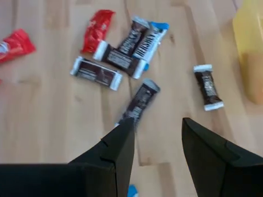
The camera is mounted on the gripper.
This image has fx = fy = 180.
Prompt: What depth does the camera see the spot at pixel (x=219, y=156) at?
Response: 63 millimetres

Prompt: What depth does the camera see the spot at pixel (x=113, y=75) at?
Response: 271 millimetres

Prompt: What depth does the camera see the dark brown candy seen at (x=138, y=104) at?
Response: 257 millimetres

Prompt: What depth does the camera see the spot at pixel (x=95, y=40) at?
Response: 285 millimetres

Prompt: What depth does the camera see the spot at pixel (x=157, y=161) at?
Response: 244 millimetres

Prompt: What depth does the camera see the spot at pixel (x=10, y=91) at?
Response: 275 millimetres

